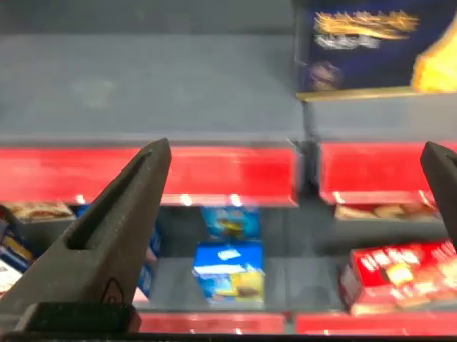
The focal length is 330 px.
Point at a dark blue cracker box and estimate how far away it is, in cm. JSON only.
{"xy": [228, 262], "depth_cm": 46.0}
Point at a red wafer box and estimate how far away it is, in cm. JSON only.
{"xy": [398, 277], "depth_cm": 45.9}
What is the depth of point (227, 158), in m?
0.224
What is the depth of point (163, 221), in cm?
63.0
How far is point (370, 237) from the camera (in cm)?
61.2
